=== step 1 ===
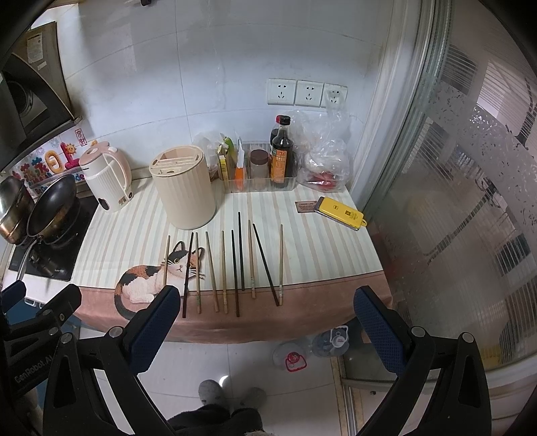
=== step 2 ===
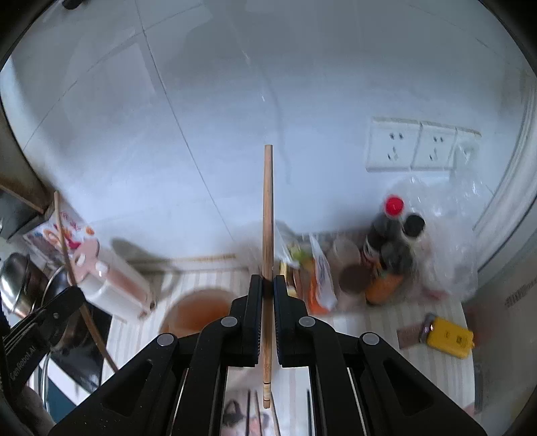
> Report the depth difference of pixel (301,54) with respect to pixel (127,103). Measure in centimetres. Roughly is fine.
-3 cm
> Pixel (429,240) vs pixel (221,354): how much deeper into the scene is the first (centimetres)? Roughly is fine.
24 cm
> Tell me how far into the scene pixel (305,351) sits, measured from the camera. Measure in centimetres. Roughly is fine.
6 cm
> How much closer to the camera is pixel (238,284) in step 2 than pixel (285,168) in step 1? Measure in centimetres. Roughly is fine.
14 cm
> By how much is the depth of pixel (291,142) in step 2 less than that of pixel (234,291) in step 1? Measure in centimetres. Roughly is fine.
21 cm
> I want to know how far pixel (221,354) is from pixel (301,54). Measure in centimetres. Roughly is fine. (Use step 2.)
27 cm
